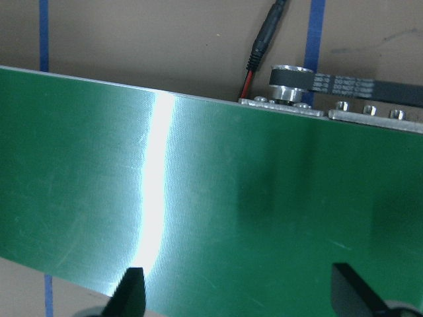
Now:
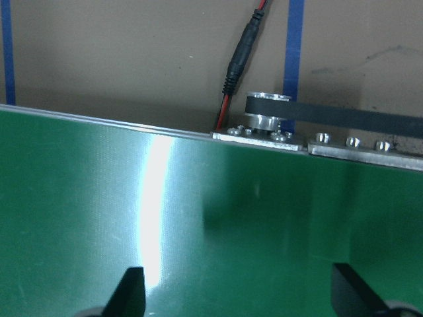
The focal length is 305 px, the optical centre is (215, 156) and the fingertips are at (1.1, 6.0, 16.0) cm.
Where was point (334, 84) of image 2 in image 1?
[351, 63]
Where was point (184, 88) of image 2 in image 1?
[210, 64]
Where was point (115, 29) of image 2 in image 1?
[146, 7]
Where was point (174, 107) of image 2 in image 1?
[200, 82]
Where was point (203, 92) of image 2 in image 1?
[228, 69]
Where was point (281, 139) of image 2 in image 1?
[304, 106]
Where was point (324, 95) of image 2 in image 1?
[342, 73]
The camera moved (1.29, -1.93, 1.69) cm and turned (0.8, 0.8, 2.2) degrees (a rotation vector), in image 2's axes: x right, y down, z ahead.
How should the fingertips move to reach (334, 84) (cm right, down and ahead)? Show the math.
Match in image 1: (351, 63)
Lens distortion: small
Corrected for the turn = (351, 63) rotated by (-0.8, -0.8, -2.2) degrees = (342, 63)
Disparity in y = 63 - 84 = -21 px
Pixels from centre = 63 - 156 = -93 px
Depth = (focal length × move down - pixels from centre × move ahead) / disparity = (305 × (-1.93) - (-93) × 1.69) / (-21) = (-588.65 - (-157.17)) / (-21) = -431.48 / (-21) = 20.5 cm
Right of the camera = (x - centre x) × depth / focal length = (334 - 215) × 20.5 / 305 = 8.0 cm
Down from the camera = (y - centre y) × depth / focal length = (84 - 156) × 20.5 / 305 = -4.8 cm
From the fingertips = (right, down, depth) - fingertips = (8.0, -4.8, 20.5) - (1.1, 6.0, 16.0) = (6.9, -10.8, 4.5) cm
Between the fingers? no
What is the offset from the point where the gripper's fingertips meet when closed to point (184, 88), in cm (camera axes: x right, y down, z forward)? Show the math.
Match in image 1: (210, 64)
Lens distortion: small
Corrected for the turn = (210, 64) rotated by (-0.8, -0.8, -2.2) degrees = (202, 69)
Disparity in y = 69 - 88 = -19 px
Pixels from centre = 69 - 156 = -87 px
Depth = (focal length × move down - pixels from centre × move ahead) / disparity = (305 × (-1.93) - (-87) × 1.69) / (-19) = (-588.65 - (-147.03)) / (-19) = -441.62 / (-19) = 23.2 cm
Right of the camera = (x - centre x) × depth / focal length = (184 - 215) × 23.2 / 305 = -2.4 cm
Down from the camera = (y - centre y) × depth / focal length = (88 - 156) × 23.2 / 305 = -5.2 cm
From the fingertips = (right, down, depth) - fingertips = (-2.4, -5.2, 23.2) - (1.1, 6.0, 16.0) = (-3.5, -11.2, 7.2) cm
Between the fingers? no
